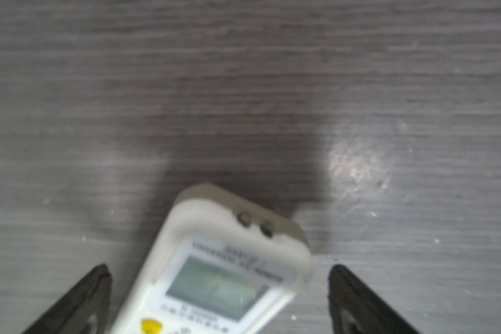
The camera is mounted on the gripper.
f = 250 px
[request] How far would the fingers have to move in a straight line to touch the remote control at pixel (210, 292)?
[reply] It measures 1.1 cm.
